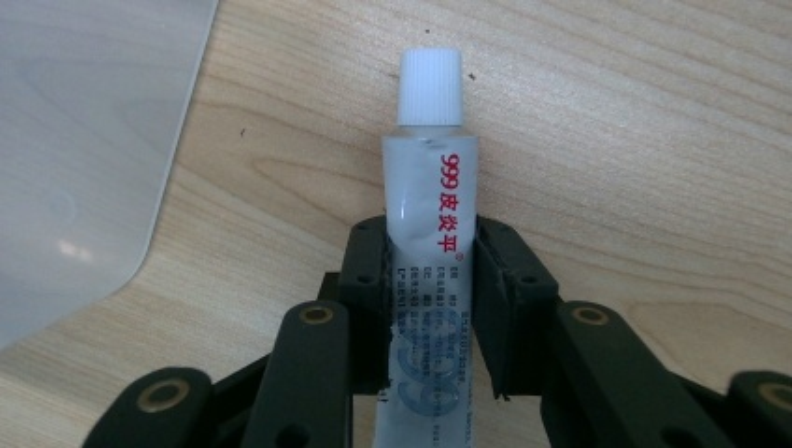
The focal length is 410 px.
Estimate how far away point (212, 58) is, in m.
0.106
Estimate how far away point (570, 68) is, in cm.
10.0
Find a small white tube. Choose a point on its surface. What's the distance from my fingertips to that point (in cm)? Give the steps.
Where the fingertips would meet: pixel (427, 247), depth ≈ 11.2 cm
Small white tube: pixel (430, 150), depth ≈ 7.4 cm
Ahead = object depth - fingertip depth = 7.4 - 11.2 = -3.8 cm
Right of the fingertips ≈ -0.2 cm
Down from the fingertips ≈ -2.0 cm
Total distance = √(ahead² + right² + down²) = √((-3.8)² + (-0.2)² + (-2.0)²) = 4.3 cm
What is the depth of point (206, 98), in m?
0.108
